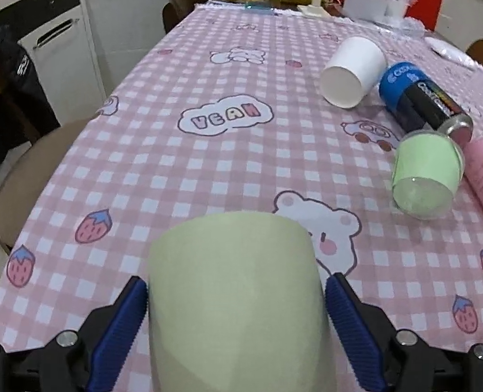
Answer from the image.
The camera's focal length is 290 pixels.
The depth of the pale green cup at x=237, y=360 is 3.3 inches.
The depth of the point at x=77, y=203 is 8.0 inches.
The depth of the point at x=157, y=250 is 4.4 inches.
